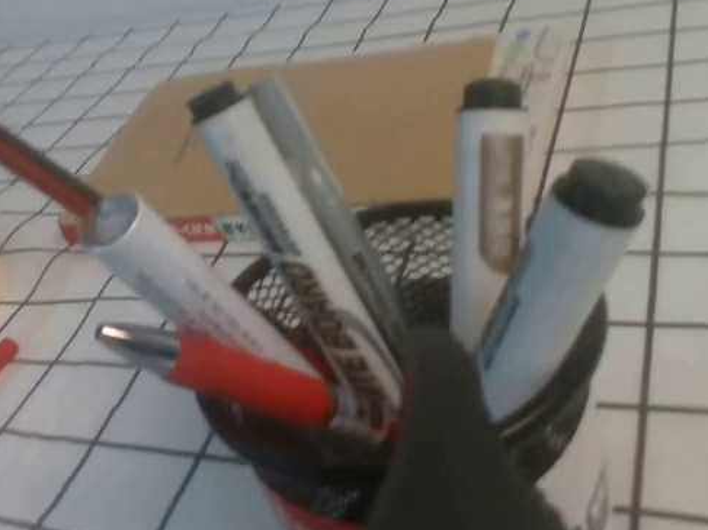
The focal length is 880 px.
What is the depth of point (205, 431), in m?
0.32
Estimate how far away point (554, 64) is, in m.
0.45
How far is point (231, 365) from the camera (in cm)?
18.1
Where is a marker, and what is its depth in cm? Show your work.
Pixel: (586, 222)
Edge pixels: (514, 269), (589, 310)
Span in the image = √((589 - 514)² + (310 - 269)²) = 85 px
Actual span ≈ 1.4 cm
Depth = focal length · actual span / span in the image = 880 · 1.4 / 85 = 14.5 cm
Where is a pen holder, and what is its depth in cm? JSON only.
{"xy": [322, 495], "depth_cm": 17.1}
